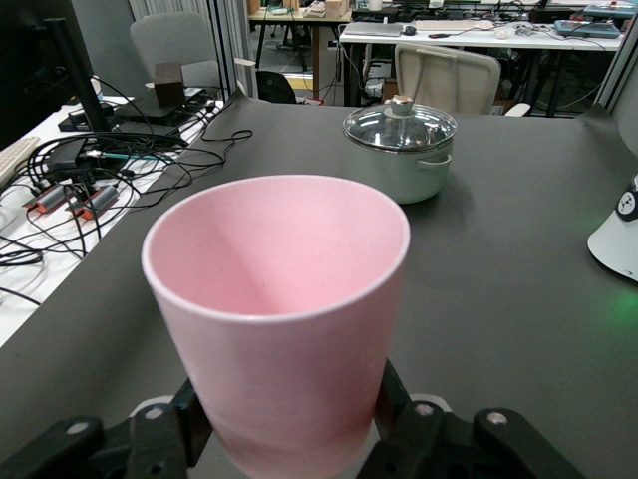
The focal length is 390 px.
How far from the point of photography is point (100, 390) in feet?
1.691

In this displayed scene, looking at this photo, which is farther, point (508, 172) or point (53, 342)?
point (508, 172)

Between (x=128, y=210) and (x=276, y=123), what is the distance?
0.539 m

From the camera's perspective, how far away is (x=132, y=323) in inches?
23.65

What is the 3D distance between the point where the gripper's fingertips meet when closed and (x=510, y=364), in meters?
0.478

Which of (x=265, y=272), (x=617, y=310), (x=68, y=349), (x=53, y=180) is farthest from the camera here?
(x=53, y=180)

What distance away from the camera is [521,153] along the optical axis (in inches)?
40.37

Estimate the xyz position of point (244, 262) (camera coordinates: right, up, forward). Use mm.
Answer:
(-28, -7, 140)

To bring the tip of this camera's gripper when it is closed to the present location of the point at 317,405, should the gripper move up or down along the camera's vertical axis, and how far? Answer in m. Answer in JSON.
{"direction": "up", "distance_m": 0.022}

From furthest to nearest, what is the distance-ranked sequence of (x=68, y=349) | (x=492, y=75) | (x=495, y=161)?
(x=492, y=75)
(x=495, y=161)
(x=68, y=349)

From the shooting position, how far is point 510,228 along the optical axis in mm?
777

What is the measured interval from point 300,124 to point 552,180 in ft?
2.312

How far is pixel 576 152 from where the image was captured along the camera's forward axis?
1.026 m

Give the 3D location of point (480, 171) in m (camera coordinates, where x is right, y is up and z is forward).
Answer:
(0.393, 0.180, 0.953)

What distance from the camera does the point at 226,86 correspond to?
131.6 cm

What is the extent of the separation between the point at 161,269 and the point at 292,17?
2.773m

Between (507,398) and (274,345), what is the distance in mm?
524

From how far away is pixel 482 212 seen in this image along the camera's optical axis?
0.821 m

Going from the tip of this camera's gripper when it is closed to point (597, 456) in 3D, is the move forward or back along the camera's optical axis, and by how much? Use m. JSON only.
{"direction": "forward", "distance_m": 0.282}

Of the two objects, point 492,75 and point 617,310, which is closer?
point 617,310

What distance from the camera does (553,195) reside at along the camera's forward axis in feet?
2.852

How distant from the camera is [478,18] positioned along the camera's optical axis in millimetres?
2457

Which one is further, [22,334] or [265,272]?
[22,334]

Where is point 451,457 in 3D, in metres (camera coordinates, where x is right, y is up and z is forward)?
(0.035, -0.057, 0.103)

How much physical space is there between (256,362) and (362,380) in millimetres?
32

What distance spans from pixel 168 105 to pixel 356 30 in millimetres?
1525

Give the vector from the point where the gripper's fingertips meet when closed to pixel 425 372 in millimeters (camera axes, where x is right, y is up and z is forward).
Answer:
(153, -115, 367)
